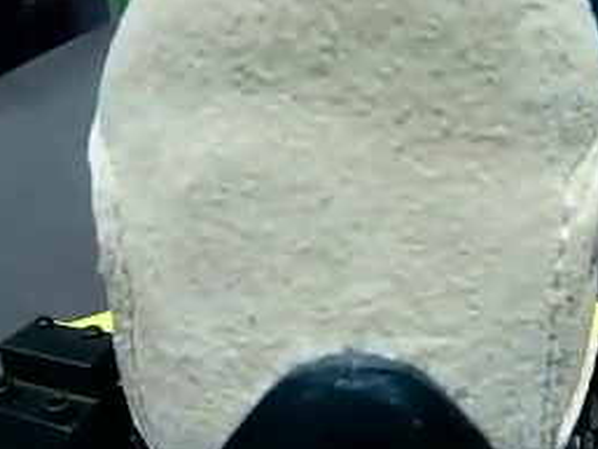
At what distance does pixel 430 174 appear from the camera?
0.053 metres

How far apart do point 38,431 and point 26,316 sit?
0.372 feet

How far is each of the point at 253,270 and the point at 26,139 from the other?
31.2 centimetres

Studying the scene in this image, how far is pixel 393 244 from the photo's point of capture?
0.053 m

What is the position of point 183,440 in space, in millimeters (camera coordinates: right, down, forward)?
(-16, 30, 61)

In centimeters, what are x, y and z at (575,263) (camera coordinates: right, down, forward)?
(3.3, 0.6, 5.4)

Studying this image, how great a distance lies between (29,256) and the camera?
0.191 meters

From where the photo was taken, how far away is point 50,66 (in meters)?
0.475

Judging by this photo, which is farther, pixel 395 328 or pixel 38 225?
pixel 38 225

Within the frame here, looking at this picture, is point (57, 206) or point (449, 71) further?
point (57, 206)

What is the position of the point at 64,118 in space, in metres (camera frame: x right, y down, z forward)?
(-0.176, -0.070, 0.334)

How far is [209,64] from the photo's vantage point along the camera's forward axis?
0.054 metres

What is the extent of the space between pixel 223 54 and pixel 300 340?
3.3 centimetres

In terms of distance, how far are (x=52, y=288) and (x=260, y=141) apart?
15.4cm

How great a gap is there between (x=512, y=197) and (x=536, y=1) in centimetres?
2.3

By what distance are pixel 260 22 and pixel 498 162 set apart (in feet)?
0.102

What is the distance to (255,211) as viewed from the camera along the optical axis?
5.5cm

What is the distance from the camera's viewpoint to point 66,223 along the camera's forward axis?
21.3cm

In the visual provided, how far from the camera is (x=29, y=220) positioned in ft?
0.706

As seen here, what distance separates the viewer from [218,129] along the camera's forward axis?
55mm
